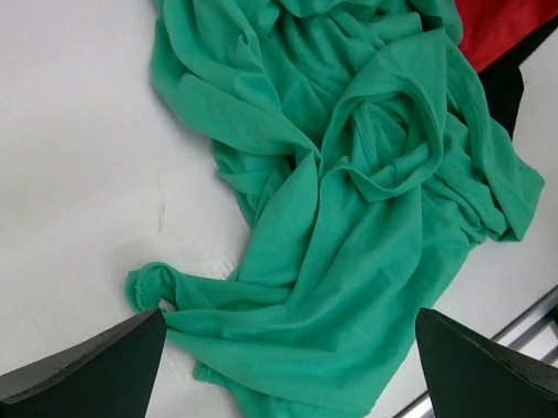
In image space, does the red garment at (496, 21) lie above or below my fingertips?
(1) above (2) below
1
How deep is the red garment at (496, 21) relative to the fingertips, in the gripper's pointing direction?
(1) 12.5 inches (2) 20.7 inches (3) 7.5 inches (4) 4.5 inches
1
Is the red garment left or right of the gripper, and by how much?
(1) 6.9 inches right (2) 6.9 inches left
1
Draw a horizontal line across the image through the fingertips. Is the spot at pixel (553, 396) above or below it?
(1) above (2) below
2
